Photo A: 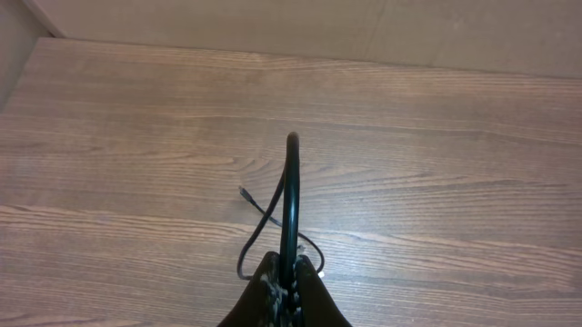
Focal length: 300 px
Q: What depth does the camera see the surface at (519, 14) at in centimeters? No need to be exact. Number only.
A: 53
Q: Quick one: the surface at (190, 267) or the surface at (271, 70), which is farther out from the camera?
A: surface at (271, 70)
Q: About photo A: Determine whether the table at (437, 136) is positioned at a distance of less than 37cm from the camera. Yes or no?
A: no
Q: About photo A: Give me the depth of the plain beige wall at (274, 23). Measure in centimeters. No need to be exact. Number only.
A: 58
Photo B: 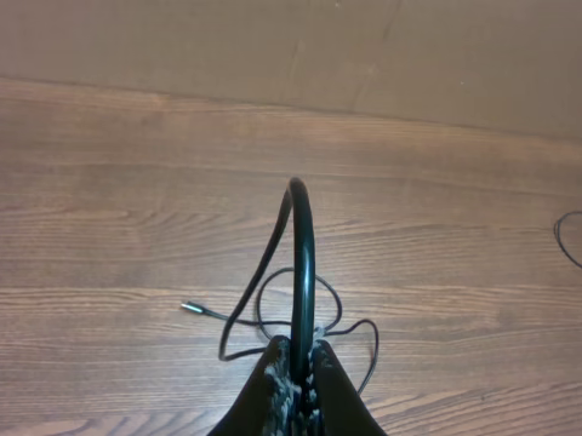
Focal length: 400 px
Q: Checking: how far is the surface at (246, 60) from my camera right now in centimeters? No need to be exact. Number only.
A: 70
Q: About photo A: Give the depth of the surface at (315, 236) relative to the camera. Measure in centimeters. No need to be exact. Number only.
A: 51
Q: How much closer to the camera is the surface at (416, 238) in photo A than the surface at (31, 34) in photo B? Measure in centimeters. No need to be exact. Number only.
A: 12
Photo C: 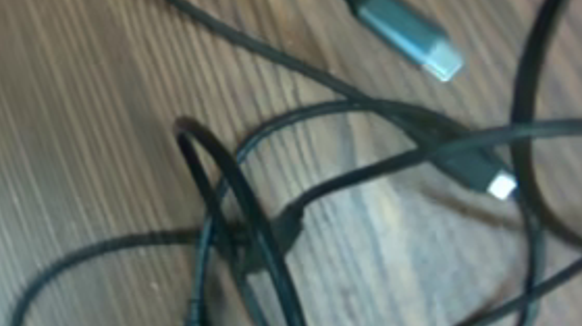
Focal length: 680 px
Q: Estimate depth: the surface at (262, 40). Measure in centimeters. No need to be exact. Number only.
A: 26
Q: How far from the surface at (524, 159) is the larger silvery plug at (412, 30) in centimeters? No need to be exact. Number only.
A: 6
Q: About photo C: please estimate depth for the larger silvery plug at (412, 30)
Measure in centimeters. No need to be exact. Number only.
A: 27
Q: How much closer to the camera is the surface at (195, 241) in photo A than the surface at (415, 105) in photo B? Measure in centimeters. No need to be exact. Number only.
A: 31
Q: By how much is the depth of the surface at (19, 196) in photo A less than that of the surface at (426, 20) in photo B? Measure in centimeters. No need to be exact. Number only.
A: 12
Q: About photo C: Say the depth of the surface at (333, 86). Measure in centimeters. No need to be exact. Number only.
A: 27
